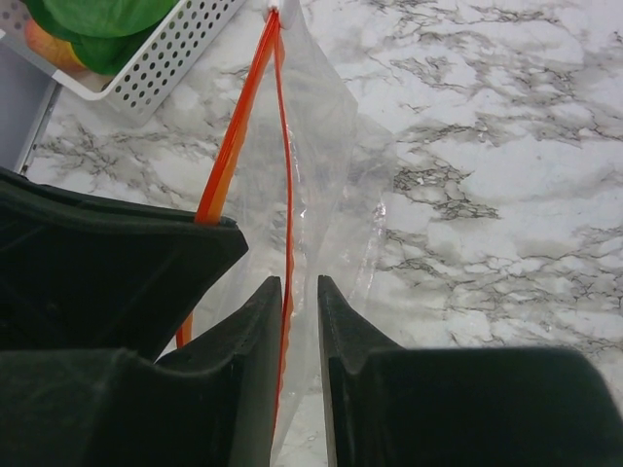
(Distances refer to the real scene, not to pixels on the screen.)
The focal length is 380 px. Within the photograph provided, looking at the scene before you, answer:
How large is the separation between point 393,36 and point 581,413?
50.3 centimetres

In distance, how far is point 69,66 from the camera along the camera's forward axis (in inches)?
17.32

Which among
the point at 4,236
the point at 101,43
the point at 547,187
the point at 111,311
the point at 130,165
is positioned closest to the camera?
the point at 4,236

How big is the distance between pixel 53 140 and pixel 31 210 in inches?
17.93

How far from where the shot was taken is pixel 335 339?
0.283 ft

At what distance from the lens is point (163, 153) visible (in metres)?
0.451

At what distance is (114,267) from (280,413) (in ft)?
0.996

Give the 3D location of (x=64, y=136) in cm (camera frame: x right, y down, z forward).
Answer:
(-30.8, -12.2, 46.7)

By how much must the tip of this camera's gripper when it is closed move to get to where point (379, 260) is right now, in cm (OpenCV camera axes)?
(7.5, 0.6, 25.5)

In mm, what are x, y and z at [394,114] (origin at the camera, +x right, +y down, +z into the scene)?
(92, -139, 437)

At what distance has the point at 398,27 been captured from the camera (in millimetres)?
460

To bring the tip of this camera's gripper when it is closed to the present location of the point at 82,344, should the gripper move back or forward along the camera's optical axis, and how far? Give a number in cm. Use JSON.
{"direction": "back", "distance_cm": 2.3}

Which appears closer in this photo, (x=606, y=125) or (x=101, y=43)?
(x=101, y=43)

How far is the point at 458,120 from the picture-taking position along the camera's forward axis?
1.407 ft

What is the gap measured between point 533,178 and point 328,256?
0.775 ft

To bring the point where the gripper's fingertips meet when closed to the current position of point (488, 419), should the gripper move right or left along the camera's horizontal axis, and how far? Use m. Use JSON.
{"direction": "right", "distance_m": 0.020}

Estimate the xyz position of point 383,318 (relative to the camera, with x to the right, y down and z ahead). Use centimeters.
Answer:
(7.0, 8.5, 39.1)

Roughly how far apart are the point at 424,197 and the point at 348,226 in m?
0.089

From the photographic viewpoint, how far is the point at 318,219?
41.8 cm

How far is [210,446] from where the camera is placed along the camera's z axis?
0.200 ft

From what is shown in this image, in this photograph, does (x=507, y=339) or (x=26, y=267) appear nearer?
(x=26, y=267)

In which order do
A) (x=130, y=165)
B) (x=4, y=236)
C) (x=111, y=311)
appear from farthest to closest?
(x=130, y=165), (x=111, y=311), (x=4, y=236)

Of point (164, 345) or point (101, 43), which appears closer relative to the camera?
point (164, 345)

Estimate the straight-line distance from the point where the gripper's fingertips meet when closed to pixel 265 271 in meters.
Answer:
0.267

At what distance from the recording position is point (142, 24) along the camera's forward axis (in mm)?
376

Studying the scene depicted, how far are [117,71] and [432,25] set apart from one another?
14.33 inches

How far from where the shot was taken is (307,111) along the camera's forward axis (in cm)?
44.2
